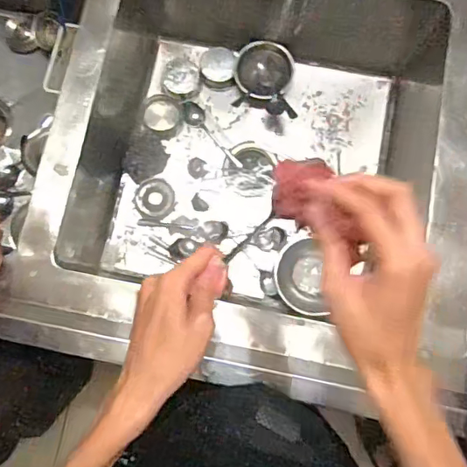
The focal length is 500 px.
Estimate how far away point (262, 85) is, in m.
0.939
